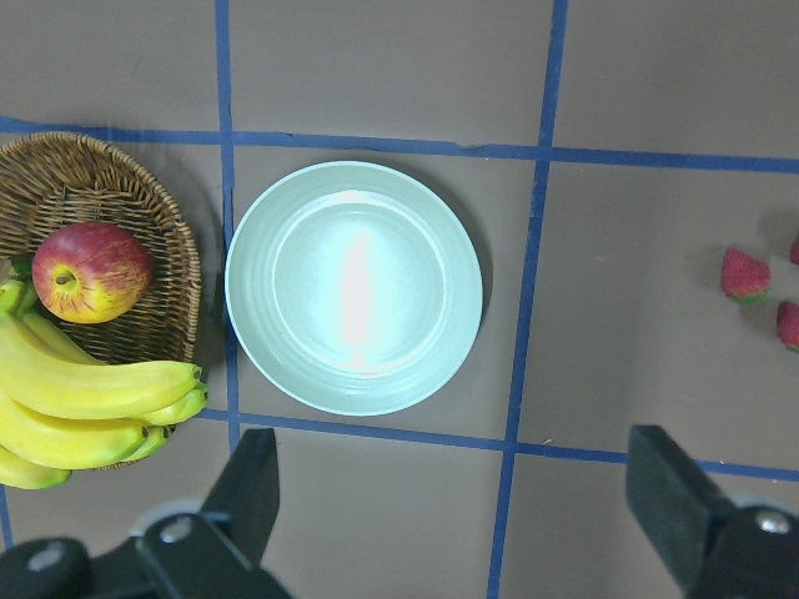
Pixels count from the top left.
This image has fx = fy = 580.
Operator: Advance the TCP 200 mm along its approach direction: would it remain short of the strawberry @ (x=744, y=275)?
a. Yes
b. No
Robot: a. Yes
